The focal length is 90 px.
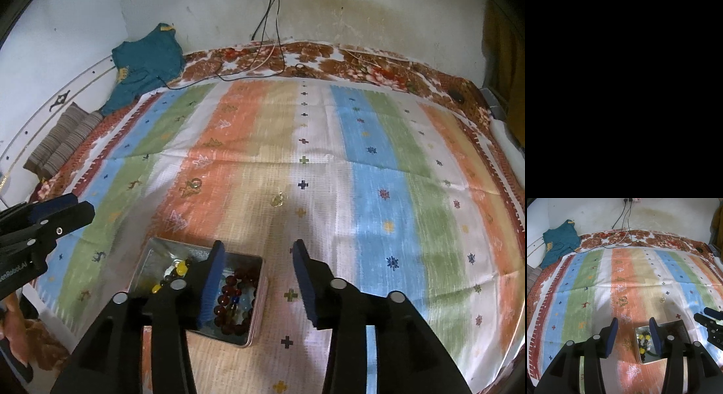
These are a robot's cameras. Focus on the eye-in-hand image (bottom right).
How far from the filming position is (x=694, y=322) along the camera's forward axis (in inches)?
10.21

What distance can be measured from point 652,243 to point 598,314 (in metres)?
0.75

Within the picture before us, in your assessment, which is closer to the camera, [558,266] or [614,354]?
[614,354]

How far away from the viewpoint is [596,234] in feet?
2.54

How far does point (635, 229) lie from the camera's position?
790mm

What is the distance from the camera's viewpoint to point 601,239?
0.72 meters

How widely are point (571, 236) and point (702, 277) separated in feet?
3.85

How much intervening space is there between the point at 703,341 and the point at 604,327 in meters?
0.35

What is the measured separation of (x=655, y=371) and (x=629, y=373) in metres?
0.07

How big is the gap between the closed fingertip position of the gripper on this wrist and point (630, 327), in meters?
0.15

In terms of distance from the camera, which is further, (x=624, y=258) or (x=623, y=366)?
(x=624, y=258)

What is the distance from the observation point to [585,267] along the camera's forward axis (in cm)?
47.4

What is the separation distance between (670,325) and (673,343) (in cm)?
18.6

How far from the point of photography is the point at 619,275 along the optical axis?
42.7cm

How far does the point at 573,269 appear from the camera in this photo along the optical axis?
0.47m

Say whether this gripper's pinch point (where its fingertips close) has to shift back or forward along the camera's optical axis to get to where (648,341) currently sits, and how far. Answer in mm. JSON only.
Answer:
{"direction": "forward", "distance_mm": 91}

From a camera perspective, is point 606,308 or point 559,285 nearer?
point 606,308

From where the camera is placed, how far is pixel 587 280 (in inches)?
15.85

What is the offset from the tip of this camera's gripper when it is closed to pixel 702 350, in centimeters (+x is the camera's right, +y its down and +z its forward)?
(5.1, 0.9, -8.3)

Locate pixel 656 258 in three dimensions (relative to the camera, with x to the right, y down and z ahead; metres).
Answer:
(0.199, -0.244, 0.541)

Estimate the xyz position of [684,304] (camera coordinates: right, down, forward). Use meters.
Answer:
(0.242, 0.034, 0.320)

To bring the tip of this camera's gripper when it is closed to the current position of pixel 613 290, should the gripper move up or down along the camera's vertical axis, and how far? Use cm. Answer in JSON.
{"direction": "up", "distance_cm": 5.8}

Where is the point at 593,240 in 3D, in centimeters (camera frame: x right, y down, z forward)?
(-30.7, -51.4, 71.3)

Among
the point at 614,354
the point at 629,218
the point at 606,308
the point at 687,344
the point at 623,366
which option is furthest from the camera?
the point at 629,218

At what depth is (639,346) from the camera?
228mm

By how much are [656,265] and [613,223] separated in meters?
0.71

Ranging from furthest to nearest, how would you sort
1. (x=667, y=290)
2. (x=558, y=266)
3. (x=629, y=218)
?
(x=629, y=218) → (x=558, y=266) → (x=667, y=290)
